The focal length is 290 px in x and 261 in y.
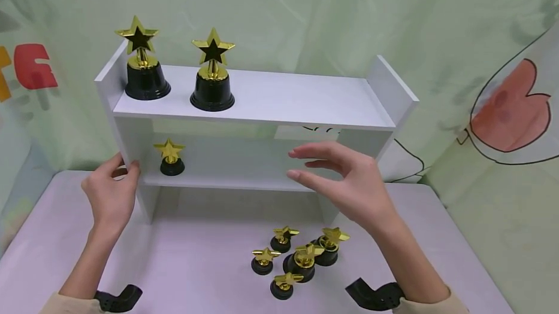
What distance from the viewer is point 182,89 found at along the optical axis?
42.2 cm

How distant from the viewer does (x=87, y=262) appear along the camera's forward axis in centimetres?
36.0

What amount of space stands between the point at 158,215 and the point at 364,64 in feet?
1.84

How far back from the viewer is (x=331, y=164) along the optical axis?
0.40 metres

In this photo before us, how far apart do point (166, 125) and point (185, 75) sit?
19.2cm

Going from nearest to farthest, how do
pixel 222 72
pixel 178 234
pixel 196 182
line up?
1. pixel 222 72
2. pixel 196 182
3. pixel 178 234

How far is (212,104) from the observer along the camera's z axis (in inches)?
15.91

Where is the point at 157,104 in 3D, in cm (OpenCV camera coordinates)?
(-17.5, -8.4, 39.2)

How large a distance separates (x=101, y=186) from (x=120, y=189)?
0.085ft

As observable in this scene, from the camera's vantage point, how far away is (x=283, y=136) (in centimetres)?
67.7

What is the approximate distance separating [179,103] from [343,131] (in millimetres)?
379

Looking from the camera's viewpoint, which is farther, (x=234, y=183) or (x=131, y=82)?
(x=234, y=183)

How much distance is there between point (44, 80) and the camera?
1.719 ft

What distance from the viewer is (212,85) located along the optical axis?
38.5 cm

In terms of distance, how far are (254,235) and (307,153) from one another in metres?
0.36

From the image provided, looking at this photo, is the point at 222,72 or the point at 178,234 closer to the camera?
the point at 222,72

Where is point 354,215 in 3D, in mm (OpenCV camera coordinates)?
(83, 71, 331)

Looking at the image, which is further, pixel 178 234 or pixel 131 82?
pixel 178 234

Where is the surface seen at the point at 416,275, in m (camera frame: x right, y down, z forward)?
(0.147, 0.143, 0.333)

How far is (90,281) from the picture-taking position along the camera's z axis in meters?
0.36

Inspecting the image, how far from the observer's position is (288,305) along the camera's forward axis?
54.8cm

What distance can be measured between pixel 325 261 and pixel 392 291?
27.1 centimetres

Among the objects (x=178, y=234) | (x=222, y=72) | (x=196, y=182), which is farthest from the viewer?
(x=178, y=234)
